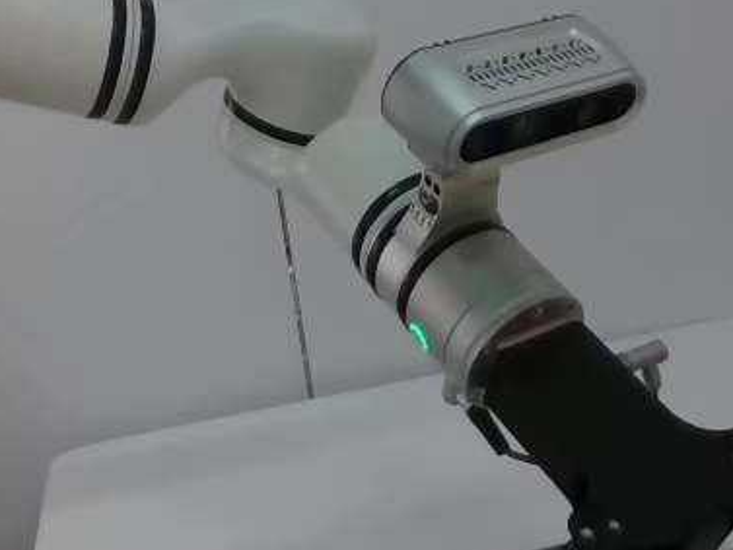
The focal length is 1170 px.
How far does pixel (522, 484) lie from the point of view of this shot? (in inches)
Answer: 26.5
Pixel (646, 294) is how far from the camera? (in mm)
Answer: 932
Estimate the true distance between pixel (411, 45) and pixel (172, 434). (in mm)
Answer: 332
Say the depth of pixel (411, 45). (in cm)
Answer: 86.0
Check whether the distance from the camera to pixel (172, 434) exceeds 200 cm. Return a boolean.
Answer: false
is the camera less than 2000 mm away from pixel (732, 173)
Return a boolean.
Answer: true
